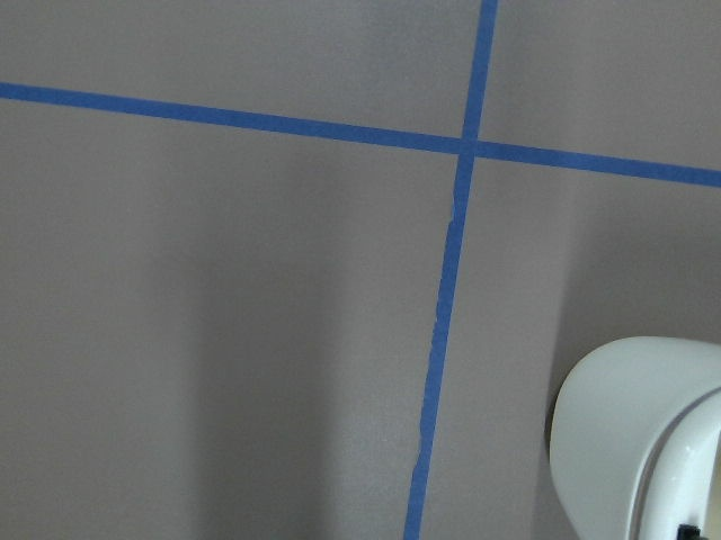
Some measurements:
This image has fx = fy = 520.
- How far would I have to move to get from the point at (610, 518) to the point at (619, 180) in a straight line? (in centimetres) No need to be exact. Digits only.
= 20
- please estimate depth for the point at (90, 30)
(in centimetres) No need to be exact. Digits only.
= 33
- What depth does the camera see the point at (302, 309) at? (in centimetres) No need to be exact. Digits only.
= 33
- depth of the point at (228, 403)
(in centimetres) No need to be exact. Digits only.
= 34
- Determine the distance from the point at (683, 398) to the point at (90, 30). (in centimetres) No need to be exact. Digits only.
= 38
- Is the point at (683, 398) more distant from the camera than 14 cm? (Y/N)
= Y.
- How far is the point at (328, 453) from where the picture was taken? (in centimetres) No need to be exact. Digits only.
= 34
